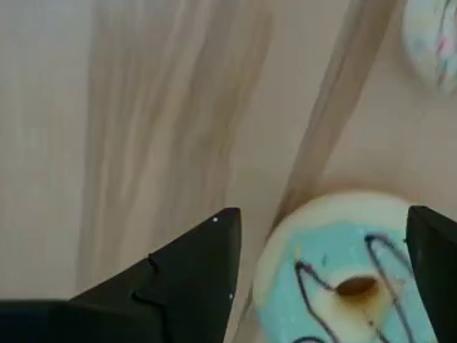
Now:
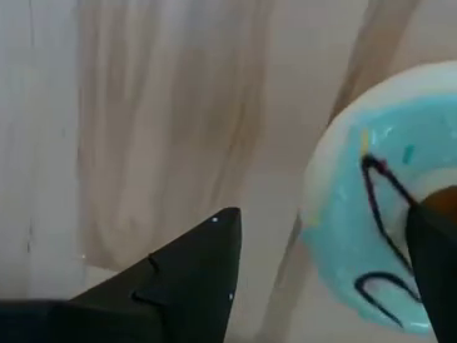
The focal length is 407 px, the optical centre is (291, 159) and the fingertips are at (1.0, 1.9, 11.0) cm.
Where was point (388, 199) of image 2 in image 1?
[313, 288]
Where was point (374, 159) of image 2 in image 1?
[303, 264]
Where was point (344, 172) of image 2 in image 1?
[283, 270]
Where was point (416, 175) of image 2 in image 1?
[330, 272]
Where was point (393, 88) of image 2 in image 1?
[314, 210]
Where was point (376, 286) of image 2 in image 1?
out of view
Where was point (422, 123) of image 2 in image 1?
[333, 240]
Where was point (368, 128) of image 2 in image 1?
[299, 242]
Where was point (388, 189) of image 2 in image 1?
[313, 282]
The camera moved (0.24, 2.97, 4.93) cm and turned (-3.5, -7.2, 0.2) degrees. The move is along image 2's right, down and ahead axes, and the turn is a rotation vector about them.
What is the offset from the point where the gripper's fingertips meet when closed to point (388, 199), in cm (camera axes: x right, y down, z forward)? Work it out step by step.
Match in image 1: (313, 288)
Lens distortion: small
Corrected for the turn = (313, 288) rotated by (3.5, 7.2, -0.2) degrees = (365, 263)
Parallax in y = 263 − 199 = 64 px
Pixels from centre = 263 − 159 = 104 px
Depth = (focal length × move down − pixels from centre × move ahead) / parallax = (407 × 2.97 − 104 × 4.93) / 64 = (1208.79 − 512.72) / 64 = 696.07 / 64 = 10.9 cm
Right of the camera = (x − centre x) × depth / focal length = (388 − 291) × 10.9 / 407 = 2.6 cm
Down from the camera = (y − centre y) × depth / focal length = (199 − 159) × 10.9 / 407 = 1.1 cm
Offset = (right, down, depth) − fingertips = (2.6, 1.1, 10.9) − (1.0, 1.9, 11.0) = (1.6, -0.8, -0.1) cm
Between the fingers? yes
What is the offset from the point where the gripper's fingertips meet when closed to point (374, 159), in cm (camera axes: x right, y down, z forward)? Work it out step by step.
Match in image 1: (303, 264)
Lens distortion: small
Corrected for the turn = (303, 264) rotated by (3.5, 7.2, -0.2) degrees = (354, 239)
Parallax in y = 239 − 159 = 80 px
Pixels from centre = 239 − 159 = 80 px
Depth = (focal length × move down − pixels from centre × move ahead) / parallax = (407 × 2.97 − 80 × 4.93) / 80 = (1208.79 − 394.4) / 80 = 814.39 / 80 = 10.2 cm
Right of the camera = (x − centre x) × depth / focal length = (374 − 291) × 10.2 / 407 = 2.1 cm
Down from the camera = (y − centre y) × depth / focal length = (159 − 159) × 10.2 / 407 = 0.0 cm
Offset = (right, down, depth) − fingertips = (2.1, 0.0, 10.2) − (1.0, 1.9, 11.0) = (1.1, -1.9, -0.8) cm
Between the fingers? no
